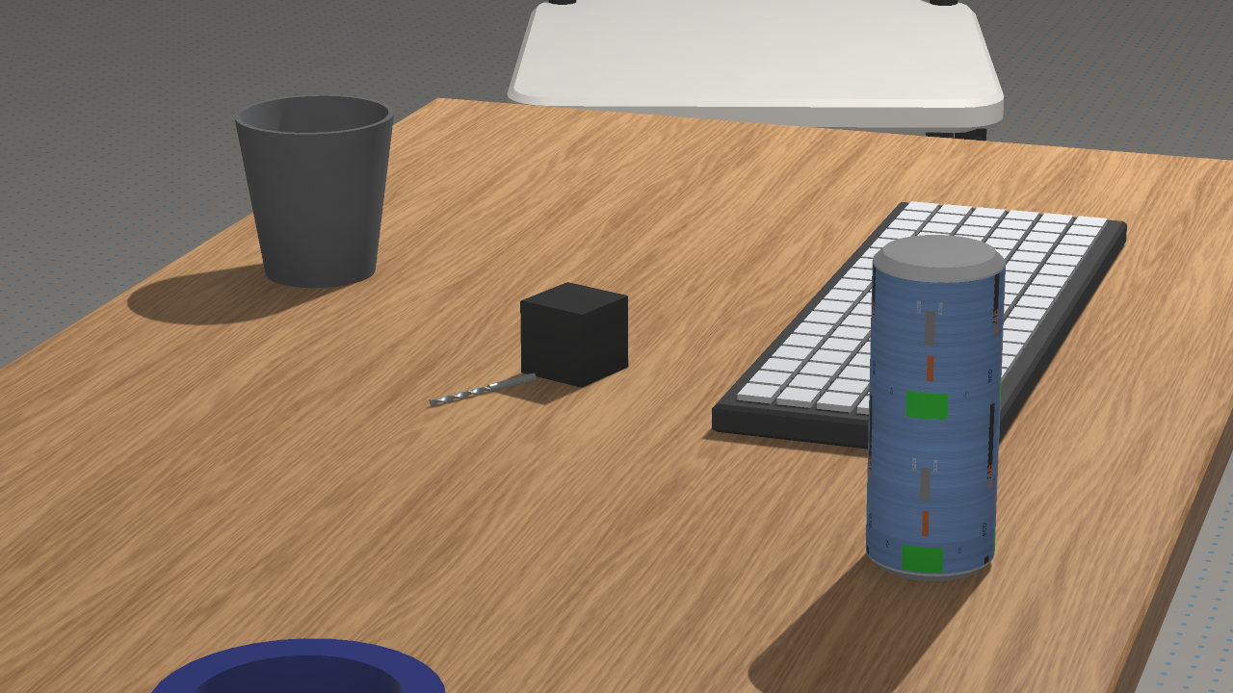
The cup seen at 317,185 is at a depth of 1.57 m.
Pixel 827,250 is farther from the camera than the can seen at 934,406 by 0.47 m.
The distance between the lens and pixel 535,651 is 1.16 m.
